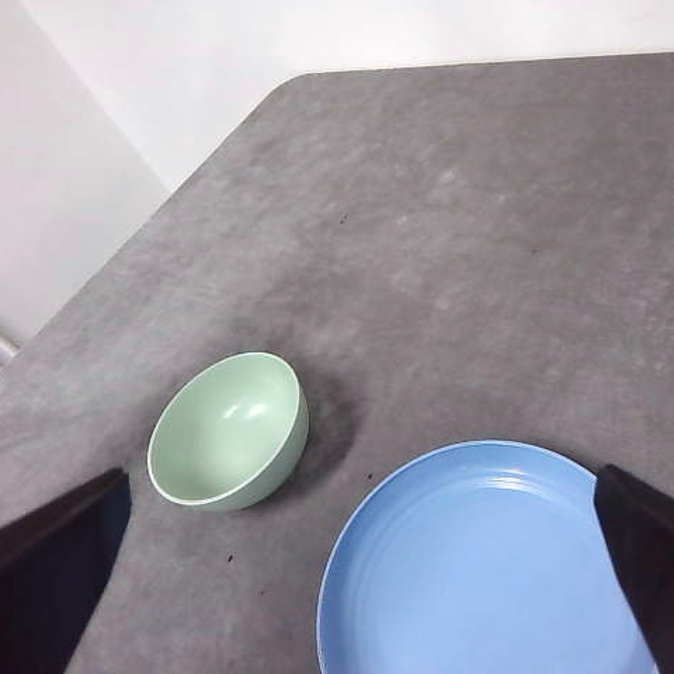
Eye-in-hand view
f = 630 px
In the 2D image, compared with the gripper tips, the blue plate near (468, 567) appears lower.
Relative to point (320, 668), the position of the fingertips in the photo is higher.
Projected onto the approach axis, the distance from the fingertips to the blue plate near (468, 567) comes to 8 inches.
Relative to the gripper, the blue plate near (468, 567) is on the right.
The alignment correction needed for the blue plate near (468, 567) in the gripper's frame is 3 inches right and 8 inches down.
